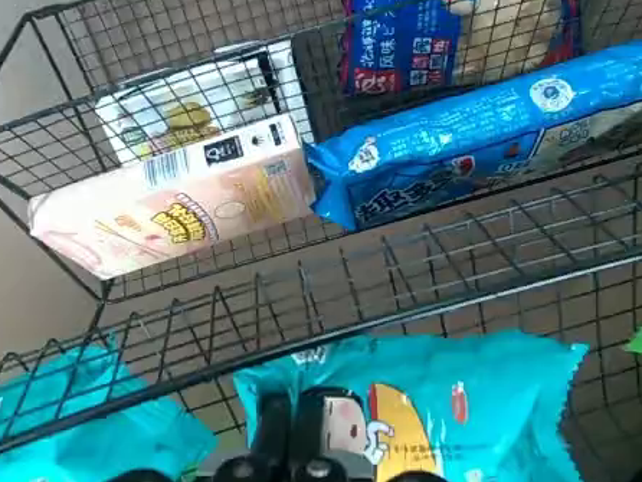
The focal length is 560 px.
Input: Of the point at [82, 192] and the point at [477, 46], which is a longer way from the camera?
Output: The point at [477, 46]
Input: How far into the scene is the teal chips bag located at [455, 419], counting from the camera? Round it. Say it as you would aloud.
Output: Fifteen centimetres
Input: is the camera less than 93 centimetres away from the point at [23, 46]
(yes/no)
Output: Yes
